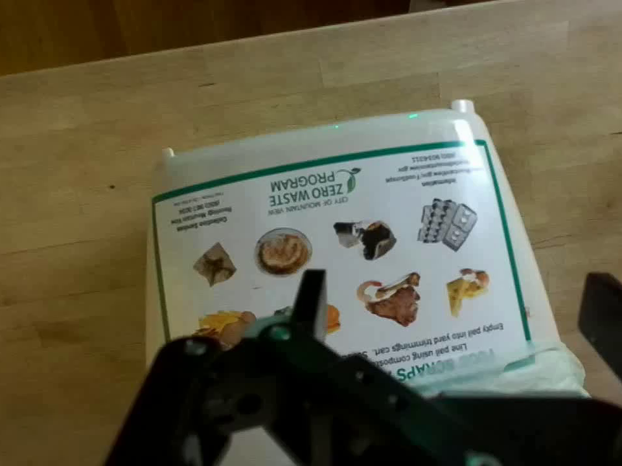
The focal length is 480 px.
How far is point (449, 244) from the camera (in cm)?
24.7
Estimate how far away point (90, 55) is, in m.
1.17
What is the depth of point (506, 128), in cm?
39.3
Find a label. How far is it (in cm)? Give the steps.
Location: (386, 215)
Edges: (161, 306), (510, 242)
Size in the image = √((510 − 161)² + (306 − 242)²) = 355 px
Physical size ≈ 19.2 cm
Depth = focal length × physical size ÷ size in the image = 480 × 19.2 ÷ 355 = 26.0 cm
